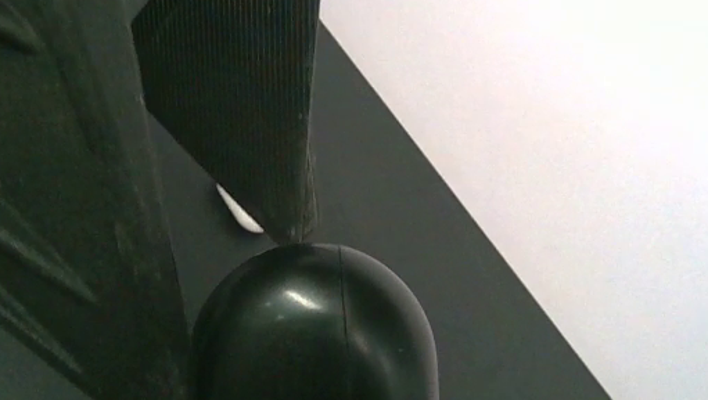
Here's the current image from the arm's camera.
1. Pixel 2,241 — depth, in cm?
About 7.0cm.
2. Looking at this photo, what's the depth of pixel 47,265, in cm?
It's 7.2cm away.
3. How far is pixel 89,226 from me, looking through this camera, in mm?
The depth is 70mm.
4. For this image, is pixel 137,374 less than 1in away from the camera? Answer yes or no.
No
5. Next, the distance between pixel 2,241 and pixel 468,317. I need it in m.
Close to 0.586m.
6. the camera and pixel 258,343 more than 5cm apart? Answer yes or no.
Yes
